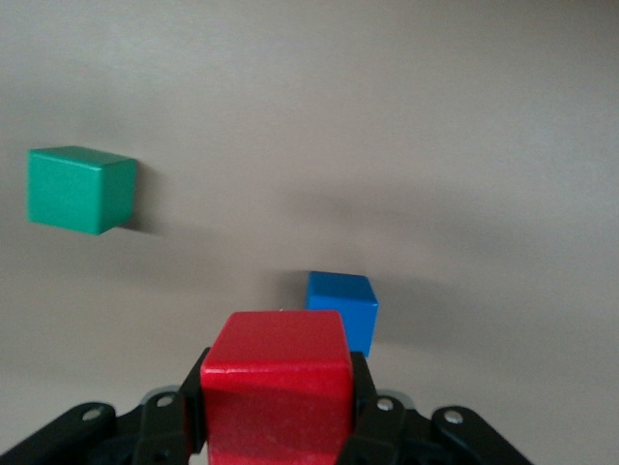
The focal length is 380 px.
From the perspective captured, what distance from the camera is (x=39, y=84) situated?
0.27 metres

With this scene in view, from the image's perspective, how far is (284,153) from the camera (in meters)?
0.29

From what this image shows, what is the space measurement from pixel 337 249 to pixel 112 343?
0.22 meters

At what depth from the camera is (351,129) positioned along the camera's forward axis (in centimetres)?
28.2

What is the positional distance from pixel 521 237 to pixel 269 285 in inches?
8.36

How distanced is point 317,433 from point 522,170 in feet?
0.85

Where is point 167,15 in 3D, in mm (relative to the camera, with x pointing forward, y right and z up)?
(261, -102, 154)

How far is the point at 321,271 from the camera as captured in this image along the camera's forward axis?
31.3 centimetres

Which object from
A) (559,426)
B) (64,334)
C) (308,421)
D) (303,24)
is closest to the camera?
(308,421)

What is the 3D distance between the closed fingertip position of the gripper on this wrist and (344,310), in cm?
11.0

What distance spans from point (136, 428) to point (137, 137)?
0.769ft

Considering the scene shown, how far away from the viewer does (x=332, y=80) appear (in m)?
0.27

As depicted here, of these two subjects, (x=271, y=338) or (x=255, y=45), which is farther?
(x=255, y=45)

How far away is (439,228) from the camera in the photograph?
303 millimetres

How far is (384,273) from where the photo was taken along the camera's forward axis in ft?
1.03

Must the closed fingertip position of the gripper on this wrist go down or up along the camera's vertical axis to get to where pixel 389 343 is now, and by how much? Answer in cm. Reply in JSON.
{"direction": "down", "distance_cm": 3.7}

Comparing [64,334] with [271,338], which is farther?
[64,334]

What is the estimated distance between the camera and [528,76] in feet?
0.89

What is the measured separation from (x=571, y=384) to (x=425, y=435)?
325 millimetres

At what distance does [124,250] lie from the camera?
30.8 cm

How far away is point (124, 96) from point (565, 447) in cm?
50.4

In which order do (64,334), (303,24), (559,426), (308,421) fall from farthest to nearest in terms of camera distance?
(559,426) → (64,334) → (303,24) → (308,421)

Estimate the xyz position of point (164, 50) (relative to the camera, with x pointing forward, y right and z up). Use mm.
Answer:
(267, -106, 132)

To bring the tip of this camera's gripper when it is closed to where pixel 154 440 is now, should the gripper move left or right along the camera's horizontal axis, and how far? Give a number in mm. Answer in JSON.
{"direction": "left", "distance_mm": 29}

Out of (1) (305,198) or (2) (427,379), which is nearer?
(1) (305,198)

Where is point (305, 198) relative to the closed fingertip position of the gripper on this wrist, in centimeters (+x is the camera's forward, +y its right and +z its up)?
(13.3, 0.5, 8.8)

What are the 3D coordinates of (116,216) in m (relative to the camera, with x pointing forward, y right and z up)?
(0.276, -0.145, 0.013)
